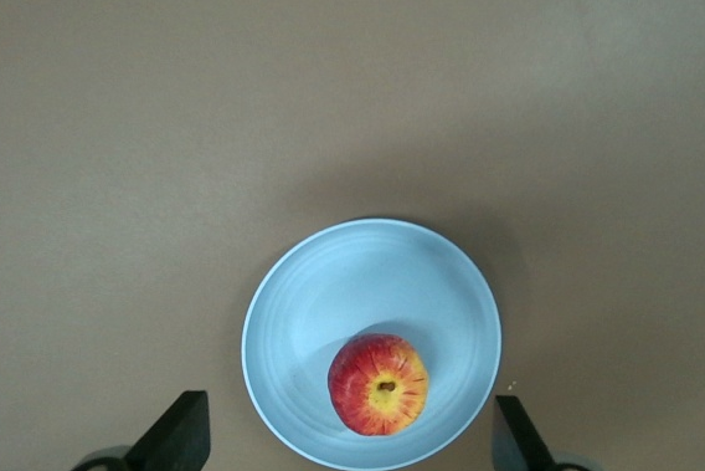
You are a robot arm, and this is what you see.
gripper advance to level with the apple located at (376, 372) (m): 0.16
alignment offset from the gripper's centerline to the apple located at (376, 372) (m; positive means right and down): [0.01, 0.04]
